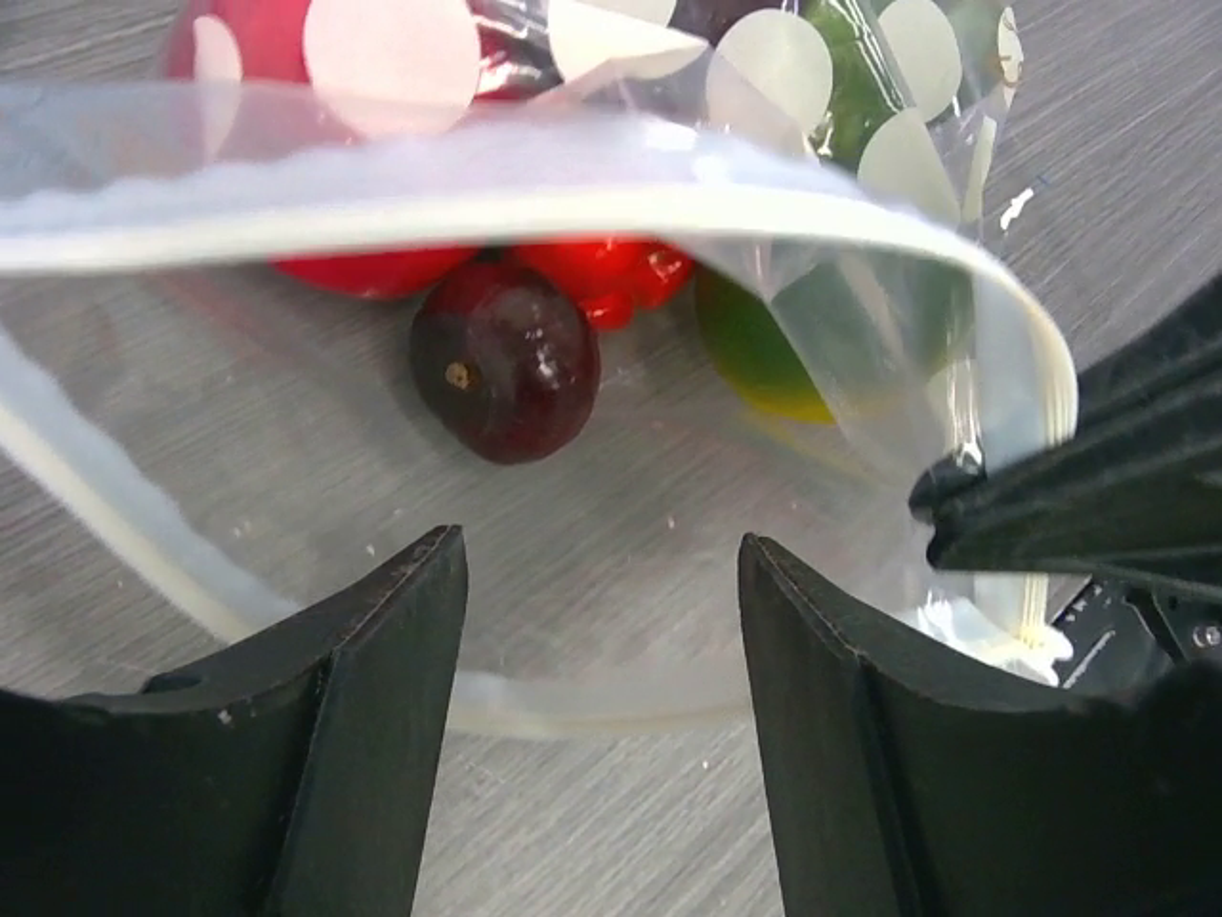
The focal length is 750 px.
The real width of the red fruit located at [503, 354] is roughly 51 millimeters.
The z-distance from the camera to the red fruit located at [503, 354] is 181 millimeters.
